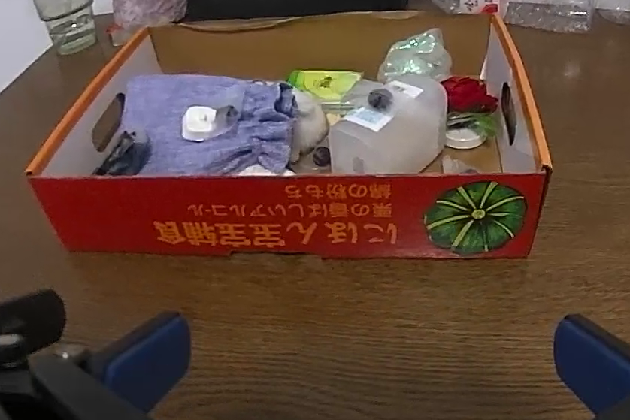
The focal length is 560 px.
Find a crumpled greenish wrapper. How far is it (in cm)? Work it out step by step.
Position in the image: (418, 54)
Opposite edges: (387, 54), (450, 55)
Apparent span = √((450 - 387)² + (55 - 54)²) = 63 px
True span ≈ 5.3 cm
Depth = focal length × true span / apparent span = 560 × 5.3 / 63 = 47.1 cm
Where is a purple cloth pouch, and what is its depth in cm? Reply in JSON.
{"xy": [169, 140], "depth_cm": 37.2}
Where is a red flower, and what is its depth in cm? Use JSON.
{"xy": [468, 93], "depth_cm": 41.2}
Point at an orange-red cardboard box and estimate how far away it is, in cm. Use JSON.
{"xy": [298, 223], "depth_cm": 33.2}
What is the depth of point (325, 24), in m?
0.483
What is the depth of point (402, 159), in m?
0.368
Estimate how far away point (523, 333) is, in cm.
30.4
